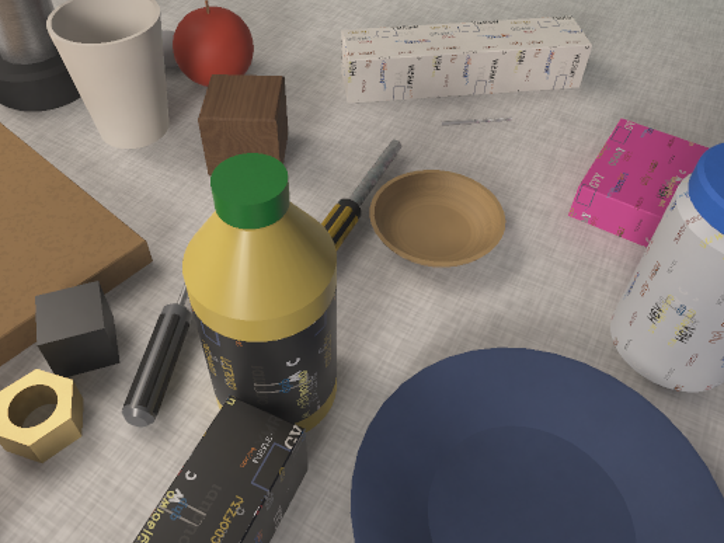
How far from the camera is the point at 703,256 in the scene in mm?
305

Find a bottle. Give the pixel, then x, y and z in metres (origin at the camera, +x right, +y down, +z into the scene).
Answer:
(264, 293), at (-0.039, 0.009, 0.265)

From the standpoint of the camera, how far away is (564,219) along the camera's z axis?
1.510 ft

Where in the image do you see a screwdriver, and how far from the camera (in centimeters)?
(157, 364), 35.5 centimeters

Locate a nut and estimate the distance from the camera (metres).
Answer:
[30,400], 0.349 metres

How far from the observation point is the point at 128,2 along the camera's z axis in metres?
0.469

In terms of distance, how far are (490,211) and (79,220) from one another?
268mm

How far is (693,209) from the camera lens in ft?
1.011

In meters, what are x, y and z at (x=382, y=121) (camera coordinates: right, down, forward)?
(0.016, -0.119, 0.526)

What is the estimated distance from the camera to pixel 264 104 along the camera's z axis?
1.474 ft

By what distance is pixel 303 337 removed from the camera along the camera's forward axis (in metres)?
0.288

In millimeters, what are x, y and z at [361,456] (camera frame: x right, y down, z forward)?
(-1, 89, 323)

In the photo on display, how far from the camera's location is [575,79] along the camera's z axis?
0.553 m

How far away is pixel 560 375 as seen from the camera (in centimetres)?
36.0
